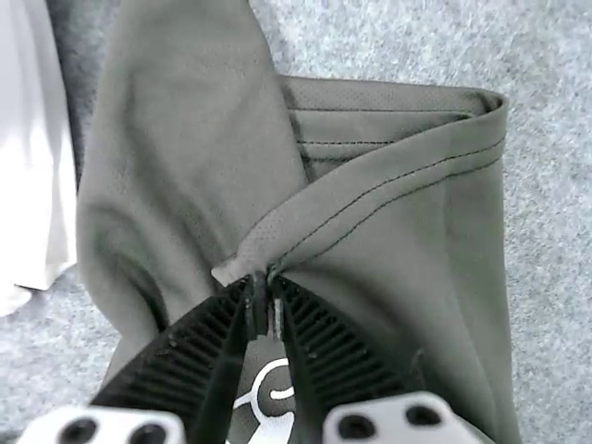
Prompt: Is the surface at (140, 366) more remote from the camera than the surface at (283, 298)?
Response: No.

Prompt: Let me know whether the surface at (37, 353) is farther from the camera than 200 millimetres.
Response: No.

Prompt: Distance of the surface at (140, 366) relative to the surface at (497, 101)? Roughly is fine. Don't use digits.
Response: One hundred forty millimetres.

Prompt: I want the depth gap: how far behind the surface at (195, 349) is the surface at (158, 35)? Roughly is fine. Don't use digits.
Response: Thirty-five millimetres.

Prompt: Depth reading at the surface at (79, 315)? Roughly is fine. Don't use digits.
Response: One hundred fifty-eight millimetres.

